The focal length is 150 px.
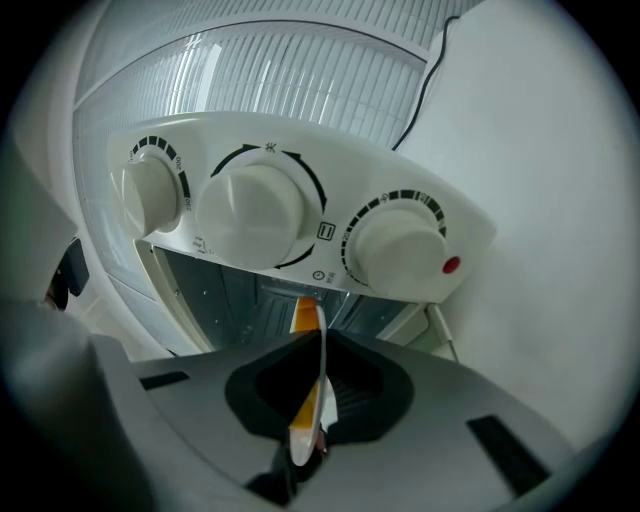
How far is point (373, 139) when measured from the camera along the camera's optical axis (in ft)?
0.840

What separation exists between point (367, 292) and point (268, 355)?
0.221 feet

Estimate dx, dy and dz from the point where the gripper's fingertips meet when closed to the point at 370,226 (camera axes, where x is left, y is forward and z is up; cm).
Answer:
(-2.6, -4.9, 6.5)

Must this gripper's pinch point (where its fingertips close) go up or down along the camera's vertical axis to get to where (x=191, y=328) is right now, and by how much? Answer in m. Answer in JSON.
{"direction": "down", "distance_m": 0.035}

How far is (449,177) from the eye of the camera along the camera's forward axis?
12.5cm

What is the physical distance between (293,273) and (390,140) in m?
0.340

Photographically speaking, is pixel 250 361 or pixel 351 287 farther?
pixel 351 287

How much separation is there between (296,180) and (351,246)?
0.034 m

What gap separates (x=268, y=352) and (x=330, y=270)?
0.051 metres

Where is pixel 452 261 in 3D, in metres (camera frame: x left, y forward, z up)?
(-0.074, 0.070, -0.003)

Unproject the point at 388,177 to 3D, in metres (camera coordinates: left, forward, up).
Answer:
(-0.025, 0.050, 0.029)

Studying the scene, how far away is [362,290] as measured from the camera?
0.303ft

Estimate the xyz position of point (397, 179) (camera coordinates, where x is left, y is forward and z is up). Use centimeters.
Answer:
(-2.9, 5.0, 2.9)

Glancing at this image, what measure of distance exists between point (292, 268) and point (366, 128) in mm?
327

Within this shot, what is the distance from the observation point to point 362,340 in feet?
0.274

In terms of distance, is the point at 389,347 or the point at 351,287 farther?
the point at 351,287

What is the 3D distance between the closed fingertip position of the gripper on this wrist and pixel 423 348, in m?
0.103

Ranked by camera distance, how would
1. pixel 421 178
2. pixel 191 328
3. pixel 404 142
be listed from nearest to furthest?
pixel 421 178 < pixel 191 328 < pixel 404 142

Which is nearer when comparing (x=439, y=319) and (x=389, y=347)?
(x=389, y=347)

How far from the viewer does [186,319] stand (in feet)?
0.421

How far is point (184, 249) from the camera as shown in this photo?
2.60 inches

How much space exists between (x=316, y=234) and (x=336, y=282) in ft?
0.112

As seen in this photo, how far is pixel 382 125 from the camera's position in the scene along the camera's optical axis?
237mm

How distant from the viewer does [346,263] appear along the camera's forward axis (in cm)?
6.7

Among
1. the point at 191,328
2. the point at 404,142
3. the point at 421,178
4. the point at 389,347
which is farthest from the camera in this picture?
the point at 404,142

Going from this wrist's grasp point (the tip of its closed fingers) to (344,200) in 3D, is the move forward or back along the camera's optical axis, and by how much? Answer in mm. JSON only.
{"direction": "back", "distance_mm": 53}

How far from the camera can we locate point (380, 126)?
0.783 feet
